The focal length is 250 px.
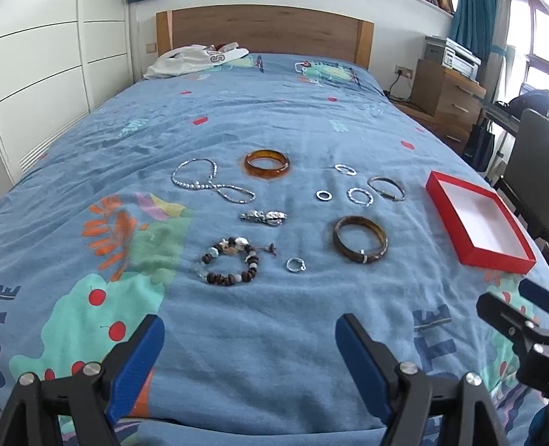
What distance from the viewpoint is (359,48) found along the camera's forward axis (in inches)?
58.39

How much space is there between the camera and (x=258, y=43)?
1.482 metres

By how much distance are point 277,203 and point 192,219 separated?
11.7 cm

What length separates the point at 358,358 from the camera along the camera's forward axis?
86 mm

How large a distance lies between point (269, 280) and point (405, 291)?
15.7cm

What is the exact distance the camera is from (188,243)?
281mm

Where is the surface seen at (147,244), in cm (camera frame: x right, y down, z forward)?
(-15.0, 2.3, 27.5)

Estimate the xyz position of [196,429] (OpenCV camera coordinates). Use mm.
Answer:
(-57, 158, 141)

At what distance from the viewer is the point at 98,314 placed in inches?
8.07

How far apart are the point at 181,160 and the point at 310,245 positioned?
10.46 inches

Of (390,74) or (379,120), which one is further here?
(390,74)

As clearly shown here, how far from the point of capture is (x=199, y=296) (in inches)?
9.18

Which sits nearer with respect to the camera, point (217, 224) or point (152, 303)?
point (152, 303)

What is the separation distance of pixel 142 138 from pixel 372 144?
0.524 meters

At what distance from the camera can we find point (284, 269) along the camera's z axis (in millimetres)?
272

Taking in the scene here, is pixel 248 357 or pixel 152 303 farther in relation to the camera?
pixel 152 303

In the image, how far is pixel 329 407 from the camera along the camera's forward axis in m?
0.169
